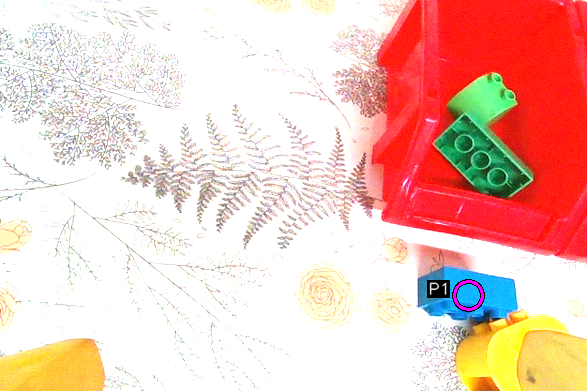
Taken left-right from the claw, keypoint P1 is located 93 millimeters to the right.
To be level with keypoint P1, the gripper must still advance 121 millimeters.
